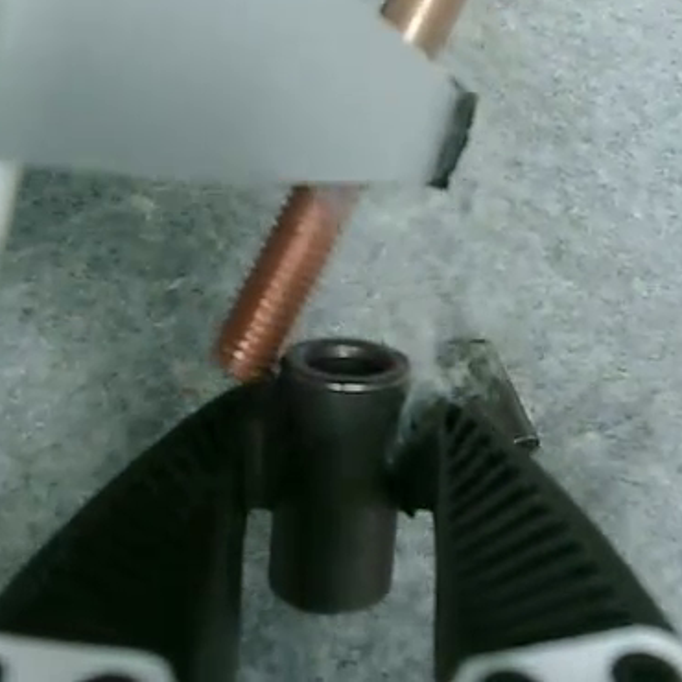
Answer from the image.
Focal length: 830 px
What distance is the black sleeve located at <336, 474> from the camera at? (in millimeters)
112
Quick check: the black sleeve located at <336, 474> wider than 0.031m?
No.
